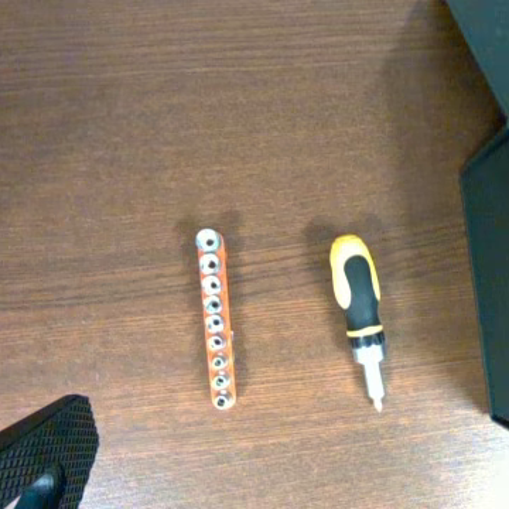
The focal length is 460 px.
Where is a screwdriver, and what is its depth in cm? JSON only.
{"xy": [357, 283], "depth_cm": 29.9}
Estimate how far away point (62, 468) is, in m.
0.084
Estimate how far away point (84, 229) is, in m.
0.327
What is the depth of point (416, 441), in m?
0.317
